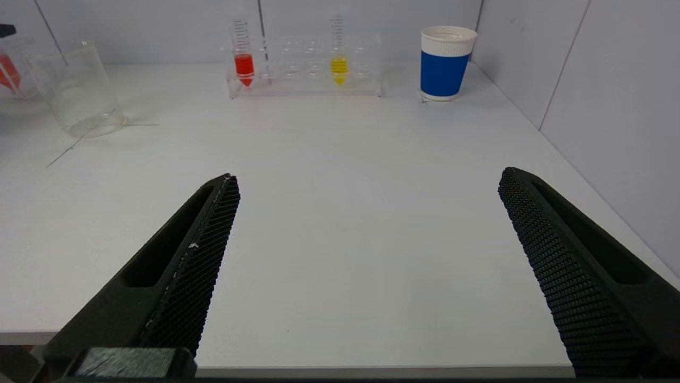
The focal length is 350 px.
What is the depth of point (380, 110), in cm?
49.3
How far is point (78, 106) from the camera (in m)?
0.415
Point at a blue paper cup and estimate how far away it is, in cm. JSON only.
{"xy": [447, 41], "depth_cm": 45.5}
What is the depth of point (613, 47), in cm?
31.9
